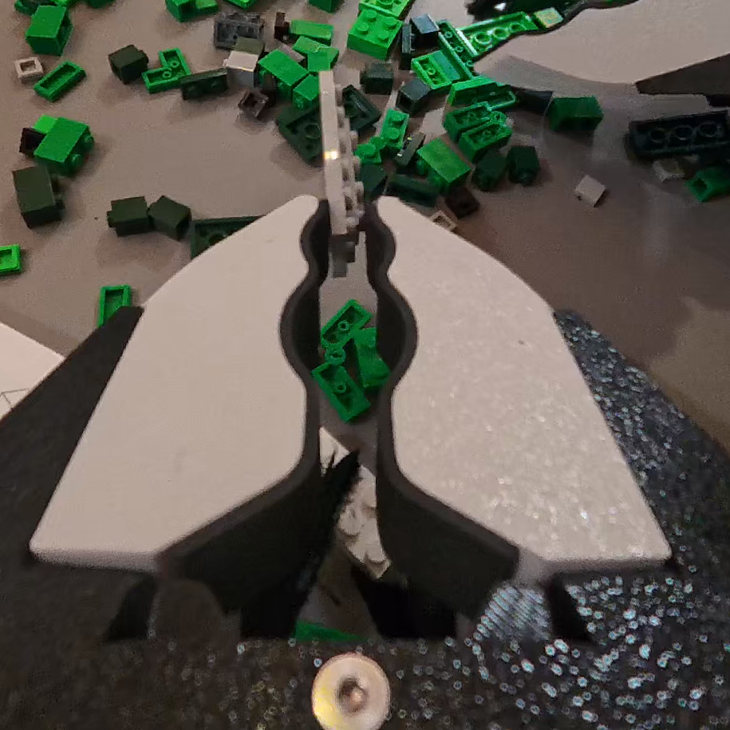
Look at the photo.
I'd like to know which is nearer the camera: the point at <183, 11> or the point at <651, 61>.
point at <651, 61>
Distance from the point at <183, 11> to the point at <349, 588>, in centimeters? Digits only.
19.8
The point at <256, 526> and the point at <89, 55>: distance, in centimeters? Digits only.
20.3
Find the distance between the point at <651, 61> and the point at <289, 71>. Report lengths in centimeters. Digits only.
11.3
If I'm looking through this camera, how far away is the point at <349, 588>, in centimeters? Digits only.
16.0
